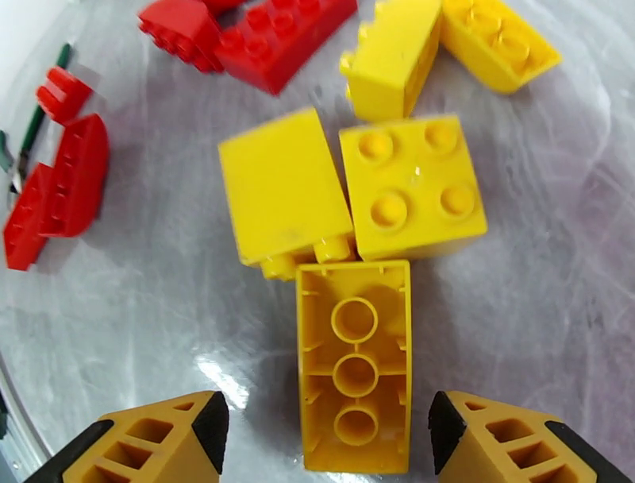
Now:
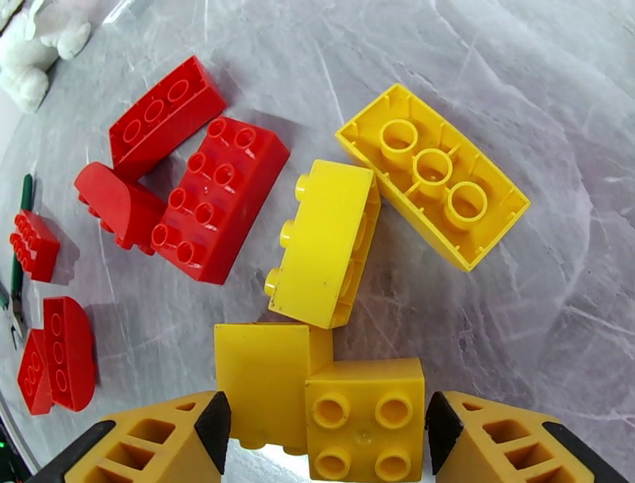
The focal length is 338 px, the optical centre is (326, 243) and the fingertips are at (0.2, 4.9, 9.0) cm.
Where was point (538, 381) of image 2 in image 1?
[578, 230]
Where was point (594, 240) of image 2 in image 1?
[614, 128]
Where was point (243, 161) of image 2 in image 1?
out of view
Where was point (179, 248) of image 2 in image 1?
[251, 44]
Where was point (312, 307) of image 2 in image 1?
[389, 71]
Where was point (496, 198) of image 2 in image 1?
[535, 50]
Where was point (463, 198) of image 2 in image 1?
[509, 44]
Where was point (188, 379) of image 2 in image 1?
[213, 192]
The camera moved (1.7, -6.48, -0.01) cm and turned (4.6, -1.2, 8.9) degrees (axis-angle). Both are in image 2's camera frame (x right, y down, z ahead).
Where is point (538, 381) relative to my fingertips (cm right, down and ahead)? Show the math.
Match in image 1: (578, 230)
Lens distortion: too large to triangulate
Estimated depth ≈ 9.9 cm
Right of the camera ≈ 8.1 cm
Down from the camera ≈ 5.3 cm
Offset = (right, down, depth) − fingertips = (8.1, 5.3, 9.9) − (0.2, 4.9, 9.0) = (7.9, 0.4, 0.9) cm
Would closing now pinch that exact spot? no
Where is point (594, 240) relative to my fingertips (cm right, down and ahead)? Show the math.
Match in image 1: (614, 128)
Lens distortion: too large to triangulate
Estimated depth ≈ 10.3 cm
Right of the camera ≈ 11.1 cm
Down from the camera ≈ -0.1 cm
Offset = (right, down, depth) − fingertips = (11.1, -0.1, 10.3) − (0.2, 4.9, 9.0) = (10.9, -5.0, 1.3) cm
Would closing now pinch that exact spot? no
